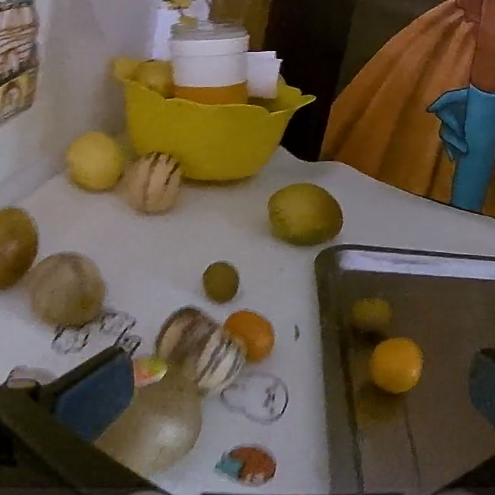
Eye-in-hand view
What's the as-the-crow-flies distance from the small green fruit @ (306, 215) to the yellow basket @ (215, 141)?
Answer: They're about 12.0 centimetres apart.
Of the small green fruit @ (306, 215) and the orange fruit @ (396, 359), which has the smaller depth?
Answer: Looks like the orange fruit.
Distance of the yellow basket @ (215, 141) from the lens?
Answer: I'd estimate 50.1 centimetres.
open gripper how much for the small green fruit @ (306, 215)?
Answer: The small green fruit @ (306, 215): about 6.5 centimetres.
